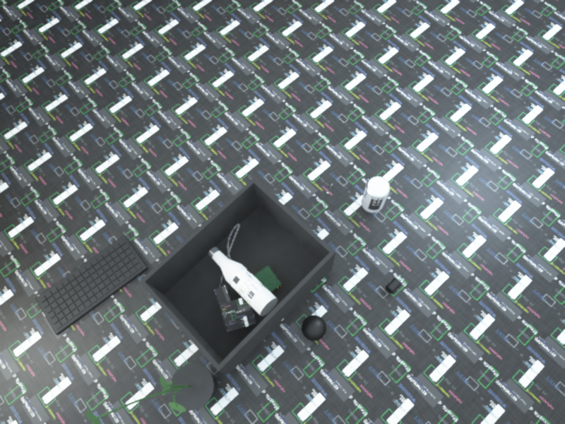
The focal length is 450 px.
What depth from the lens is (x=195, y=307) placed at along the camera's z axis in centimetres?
126.8

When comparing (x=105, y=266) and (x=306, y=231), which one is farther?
(x=105, y=266)

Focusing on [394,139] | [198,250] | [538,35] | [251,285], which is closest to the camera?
[251,285]

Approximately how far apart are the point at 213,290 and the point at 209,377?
0.255m

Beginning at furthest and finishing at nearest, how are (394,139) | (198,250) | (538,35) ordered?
(538,35), (394,139), (198,250)

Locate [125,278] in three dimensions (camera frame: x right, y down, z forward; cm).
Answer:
(-45.1, 19.0, 129.6)

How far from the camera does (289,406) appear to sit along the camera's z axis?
1167 mm

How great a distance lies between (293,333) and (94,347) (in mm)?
548

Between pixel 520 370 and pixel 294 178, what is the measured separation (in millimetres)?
814

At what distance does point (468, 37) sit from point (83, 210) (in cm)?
141.3

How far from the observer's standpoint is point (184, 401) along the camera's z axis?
1092mm

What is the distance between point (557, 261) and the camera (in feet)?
4.182

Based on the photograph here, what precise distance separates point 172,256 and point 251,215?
0.982ft

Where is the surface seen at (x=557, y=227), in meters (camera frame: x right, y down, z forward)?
(0.799, 0.044, 1.312)

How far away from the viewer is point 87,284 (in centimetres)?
129.5

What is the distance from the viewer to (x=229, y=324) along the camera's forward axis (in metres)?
1.175

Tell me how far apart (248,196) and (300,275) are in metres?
0.271

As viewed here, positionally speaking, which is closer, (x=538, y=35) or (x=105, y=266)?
(x=105, y=266)

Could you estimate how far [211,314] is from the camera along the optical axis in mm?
1259

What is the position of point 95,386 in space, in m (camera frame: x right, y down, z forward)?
(-0.499, 0.467, 1.205)

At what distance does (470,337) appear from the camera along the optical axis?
1.210 meters

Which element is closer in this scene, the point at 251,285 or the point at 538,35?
the point at 251,285

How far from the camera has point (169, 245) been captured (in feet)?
4.404
